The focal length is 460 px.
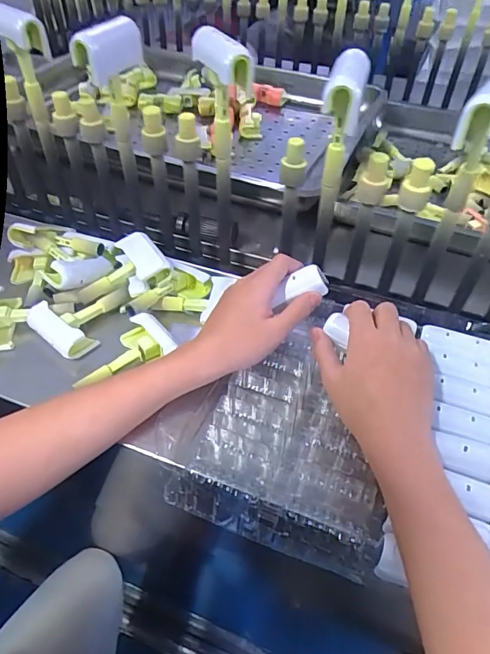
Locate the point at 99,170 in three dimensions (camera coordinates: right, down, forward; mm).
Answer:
(-163, -175, 513)

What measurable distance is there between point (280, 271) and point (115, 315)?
199 millimetres

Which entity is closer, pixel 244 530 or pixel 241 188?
pixel 244 530

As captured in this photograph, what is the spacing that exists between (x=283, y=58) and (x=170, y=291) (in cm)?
53.5

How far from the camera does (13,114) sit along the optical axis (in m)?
0.51

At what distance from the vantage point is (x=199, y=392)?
436mm

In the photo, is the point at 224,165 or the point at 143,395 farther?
the point at 224,165

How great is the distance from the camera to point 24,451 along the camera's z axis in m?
0.36

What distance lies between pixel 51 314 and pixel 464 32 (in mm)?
1041

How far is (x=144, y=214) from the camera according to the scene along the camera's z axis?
54.8 cm

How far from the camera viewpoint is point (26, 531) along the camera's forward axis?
1039 mm

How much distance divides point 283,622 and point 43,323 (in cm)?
89.3

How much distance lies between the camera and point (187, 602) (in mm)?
991

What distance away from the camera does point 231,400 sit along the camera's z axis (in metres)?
0.41

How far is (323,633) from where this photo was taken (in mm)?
975

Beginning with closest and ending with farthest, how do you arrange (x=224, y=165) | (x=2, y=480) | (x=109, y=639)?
(x=2, y=480) → (x=224, y=165) → (x=109, y=639)

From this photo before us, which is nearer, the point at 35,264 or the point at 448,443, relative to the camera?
the point at 448,443

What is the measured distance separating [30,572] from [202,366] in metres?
0.94

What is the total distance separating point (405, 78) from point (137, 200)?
0.81 m

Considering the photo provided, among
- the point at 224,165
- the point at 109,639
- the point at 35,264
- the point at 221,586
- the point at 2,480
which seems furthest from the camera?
the point at 221,586

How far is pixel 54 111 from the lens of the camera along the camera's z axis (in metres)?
0.47

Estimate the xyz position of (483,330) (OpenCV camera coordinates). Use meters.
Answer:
(0.247, 0.003, 0.475)

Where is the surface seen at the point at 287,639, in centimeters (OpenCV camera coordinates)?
(9.2, 66.8, 98.2)
